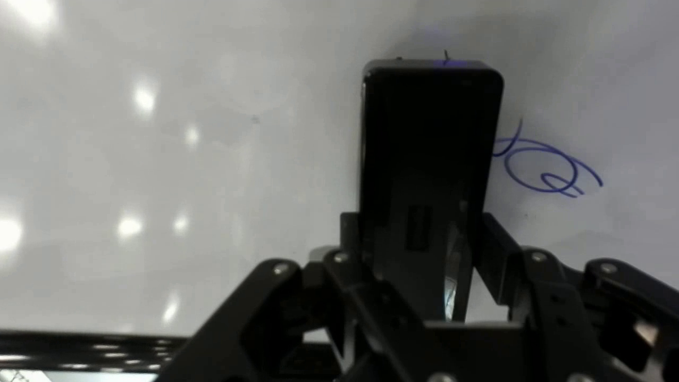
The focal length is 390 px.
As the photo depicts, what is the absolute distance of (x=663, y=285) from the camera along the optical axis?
0.356 feet

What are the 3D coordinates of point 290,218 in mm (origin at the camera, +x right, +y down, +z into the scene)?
(-24, 14, 194)

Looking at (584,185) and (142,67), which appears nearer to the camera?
(142,67)

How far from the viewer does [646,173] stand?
190 mm

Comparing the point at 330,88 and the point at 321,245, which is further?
the point at 321,245

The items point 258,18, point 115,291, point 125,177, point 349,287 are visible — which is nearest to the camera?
point 349,287

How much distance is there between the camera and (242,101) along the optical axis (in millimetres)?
171

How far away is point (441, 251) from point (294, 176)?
75mm

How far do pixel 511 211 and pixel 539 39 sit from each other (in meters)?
0.081

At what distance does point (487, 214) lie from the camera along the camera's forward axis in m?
0.159

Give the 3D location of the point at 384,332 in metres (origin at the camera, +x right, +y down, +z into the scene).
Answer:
(0.010, 0.031, 0.084)

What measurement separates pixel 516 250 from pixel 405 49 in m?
0.092

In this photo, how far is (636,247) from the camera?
20.9 centimetres

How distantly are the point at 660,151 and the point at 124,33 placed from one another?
0.806 ft

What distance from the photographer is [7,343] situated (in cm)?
21.3

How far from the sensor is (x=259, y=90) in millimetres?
169

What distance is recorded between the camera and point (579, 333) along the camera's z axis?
3.28 inches

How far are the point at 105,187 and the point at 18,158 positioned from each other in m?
0.037

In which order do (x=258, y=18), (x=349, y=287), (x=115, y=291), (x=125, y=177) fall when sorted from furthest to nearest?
(x=115, y=291) → (x=125, y=177) → (x=258, y=18) → (x=349, y=287)

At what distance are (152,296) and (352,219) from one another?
12.7 centimetres

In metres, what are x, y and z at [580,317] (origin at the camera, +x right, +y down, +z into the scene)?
(0.056, 0.029, 0.090)

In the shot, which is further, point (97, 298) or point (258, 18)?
point (97, 298)

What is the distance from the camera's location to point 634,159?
0.615 feet
